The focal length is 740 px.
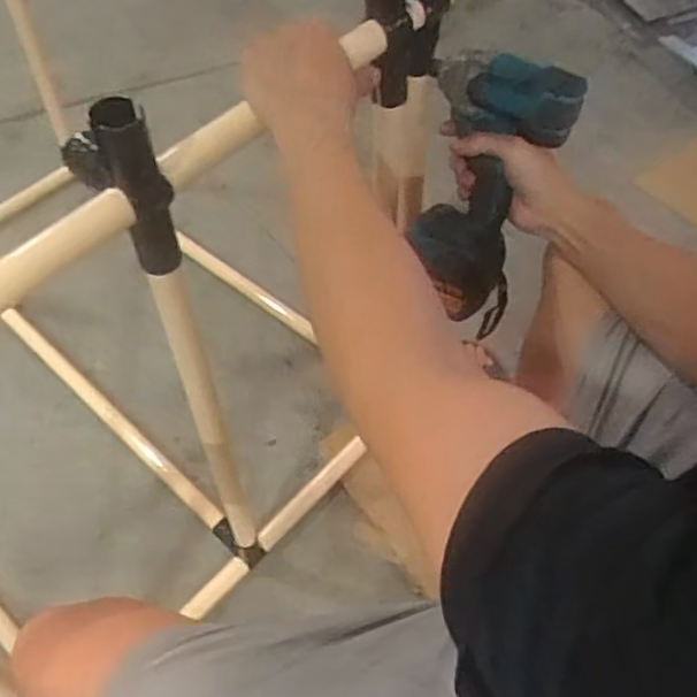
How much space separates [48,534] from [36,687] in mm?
609

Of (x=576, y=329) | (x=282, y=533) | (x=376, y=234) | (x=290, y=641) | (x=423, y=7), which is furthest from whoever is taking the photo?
(x=282, y=533)

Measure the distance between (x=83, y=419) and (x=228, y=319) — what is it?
0.29m

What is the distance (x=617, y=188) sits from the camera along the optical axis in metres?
1.52

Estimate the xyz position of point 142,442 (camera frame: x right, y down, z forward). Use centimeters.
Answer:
(-31.6, 14.4, 113.3)

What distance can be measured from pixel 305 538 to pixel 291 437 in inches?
6.91

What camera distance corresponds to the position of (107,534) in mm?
1062

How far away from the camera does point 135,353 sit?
3.981 ft

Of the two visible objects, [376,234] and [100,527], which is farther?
[100,527]

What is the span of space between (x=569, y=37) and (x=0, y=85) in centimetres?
140.4

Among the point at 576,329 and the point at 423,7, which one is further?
the point at 576,329

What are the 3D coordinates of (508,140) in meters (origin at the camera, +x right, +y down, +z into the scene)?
(0.147, -0.191, 0.679)

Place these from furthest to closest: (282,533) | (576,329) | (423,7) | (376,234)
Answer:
(282,533)
(576,329)
(423,7)
(376,234)

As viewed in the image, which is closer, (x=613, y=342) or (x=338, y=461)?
(x=613, y=342)

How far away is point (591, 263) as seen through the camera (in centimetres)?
65.2

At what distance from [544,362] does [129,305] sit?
723mm

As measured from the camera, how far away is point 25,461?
110.8 cm

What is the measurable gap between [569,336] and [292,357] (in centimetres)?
59.0

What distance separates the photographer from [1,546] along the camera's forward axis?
3.436 feet

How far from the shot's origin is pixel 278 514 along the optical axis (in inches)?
41.89

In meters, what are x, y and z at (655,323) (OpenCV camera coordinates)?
(0.256, -0.021, 0.617)

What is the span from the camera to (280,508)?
110.5cm

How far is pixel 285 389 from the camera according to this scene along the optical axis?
1.23 metres
